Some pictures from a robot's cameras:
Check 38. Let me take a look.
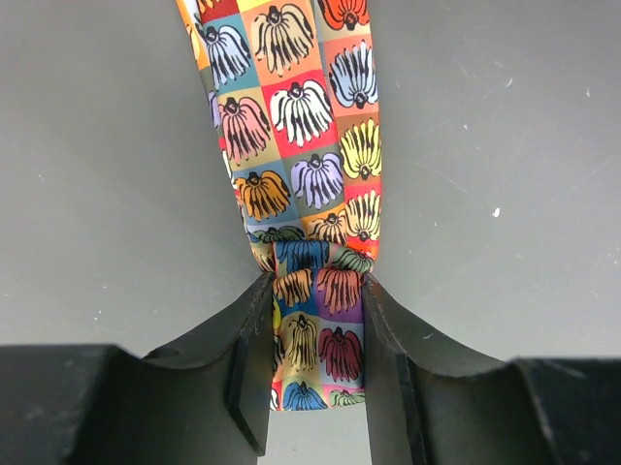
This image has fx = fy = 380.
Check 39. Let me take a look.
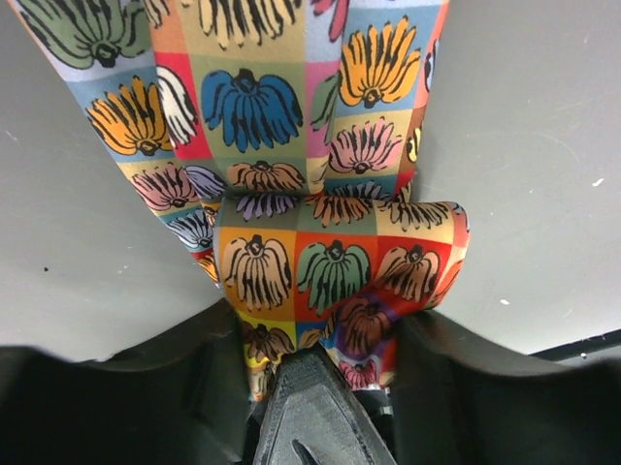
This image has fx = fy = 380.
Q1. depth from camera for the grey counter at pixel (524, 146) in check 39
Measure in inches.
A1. 4.3 in

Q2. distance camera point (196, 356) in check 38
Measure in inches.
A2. 2.8 in

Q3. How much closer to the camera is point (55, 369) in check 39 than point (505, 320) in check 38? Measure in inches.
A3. 4.6 in

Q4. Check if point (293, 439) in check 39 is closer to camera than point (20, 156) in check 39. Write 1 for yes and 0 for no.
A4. 0

